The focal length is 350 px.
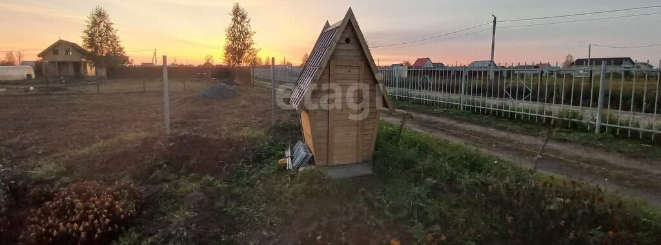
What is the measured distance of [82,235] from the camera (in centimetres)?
353

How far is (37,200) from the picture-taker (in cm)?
458

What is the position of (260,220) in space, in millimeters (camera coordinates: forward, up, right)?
(4133, -1140, -817)

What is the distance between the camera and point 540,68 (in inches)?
397

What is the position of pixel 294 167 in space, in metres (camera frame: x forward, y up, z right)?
(5.29, -0.68, -0.53)

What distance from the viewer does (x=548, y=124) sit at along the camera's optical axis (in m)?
9.61

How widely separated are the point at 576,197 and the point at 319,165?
120 inches

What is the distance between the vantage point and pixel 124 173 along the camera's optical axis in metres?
5.55

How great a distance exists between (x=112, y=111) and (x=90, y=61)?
37.9 metres

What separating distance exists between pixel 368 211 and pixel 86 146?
6505 mm

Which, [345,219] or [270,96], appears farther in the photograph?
[270,96]

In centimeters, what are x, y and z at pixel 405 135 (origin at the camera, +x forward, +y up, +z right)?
(712, -27, 150)

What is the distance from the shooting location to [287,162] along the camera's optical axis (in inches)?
219

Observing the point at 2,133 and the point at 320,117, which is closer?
the point at 320,117

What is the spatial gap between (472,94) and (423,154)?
26.9 ft

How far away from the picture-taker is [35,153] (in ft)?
22.5

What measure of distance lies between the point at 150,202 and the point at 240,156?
1.83m

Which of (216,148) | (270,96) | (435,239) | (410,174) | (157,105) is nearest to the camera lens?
(435,239)

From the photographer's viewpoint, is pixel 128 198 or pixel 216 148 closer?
pixel 128 198

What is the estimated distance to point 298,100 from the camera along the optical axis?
199 inches

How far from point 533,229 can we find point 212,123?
28.7 feet

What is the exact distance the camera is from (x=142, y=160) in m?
5.95

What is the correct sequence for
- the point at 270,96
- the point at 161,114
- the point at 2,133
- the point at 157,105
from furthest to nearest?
the point at 270,96, the point at 157,105, the point at 161,114, the point at 2,133
